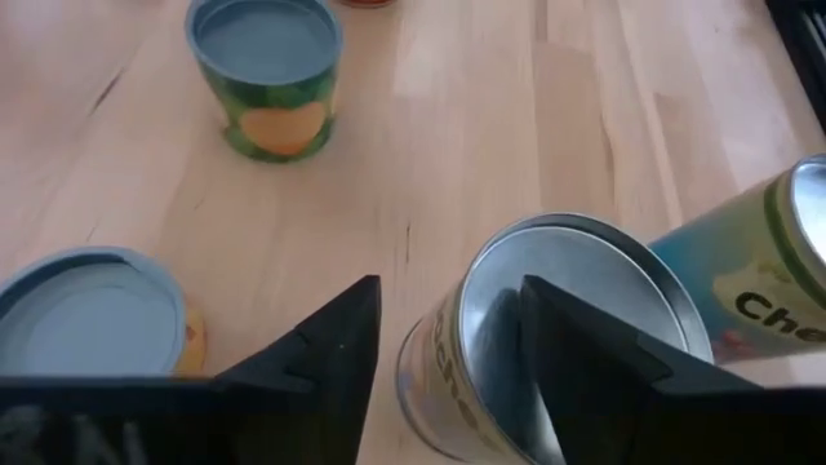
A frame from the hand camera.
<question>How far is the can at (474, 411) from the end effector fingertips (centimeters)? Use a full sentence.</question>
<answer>The gap from the gripper tips to the can at (474, 411) is around 3 cm.</answer>
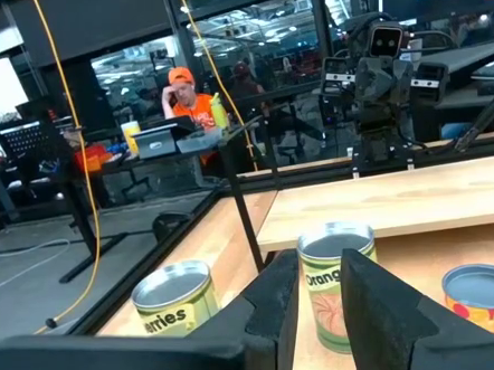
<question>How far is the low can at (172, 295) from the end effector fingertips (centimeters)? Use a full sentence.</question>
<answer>The gap from the gripper tips to the low can at (172, 295) is around 23 cm.</answer>
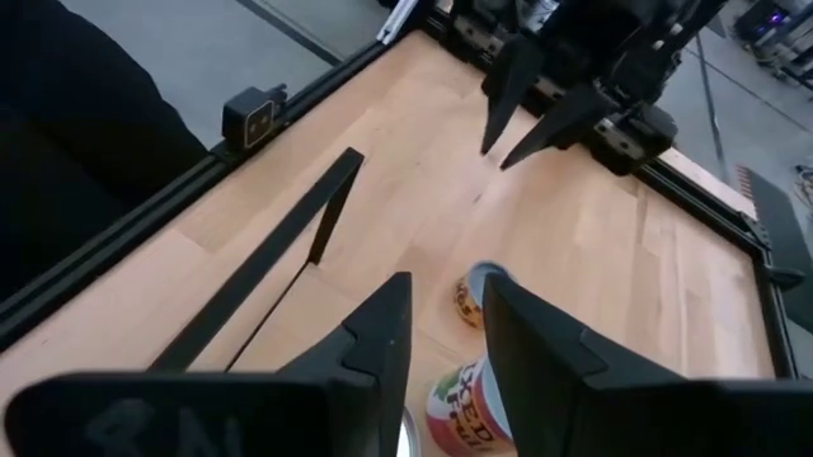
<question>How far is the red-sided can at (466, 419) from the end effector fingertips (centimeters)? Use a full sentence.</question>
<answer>The gap from the gripper tips to the red-sided can at (466, 419) is around 18 cm.</answer>
